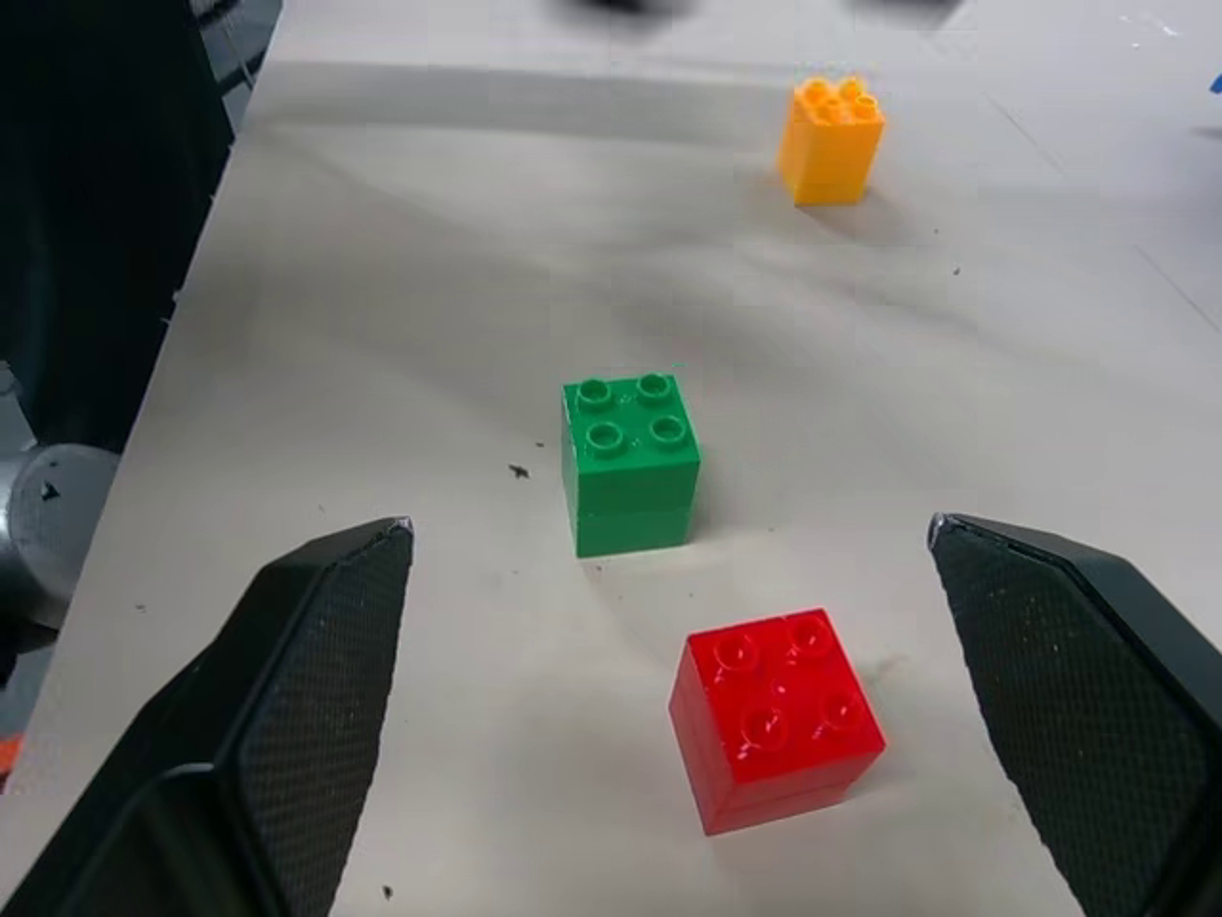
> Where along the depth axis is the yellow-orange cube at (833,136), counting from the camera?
Around 11.4 inches.
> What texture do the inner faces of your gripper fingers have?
They have a fine, grid-like ridged texture.
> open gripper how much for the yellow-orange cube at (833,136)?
Close to 1.5 inches.
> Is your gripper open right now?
Yes, it's open.
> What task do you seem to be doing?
I seem to be getting ready to pick up or sort toy building blocks on a table.
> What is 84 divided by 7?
84 divided by 7 is 12.
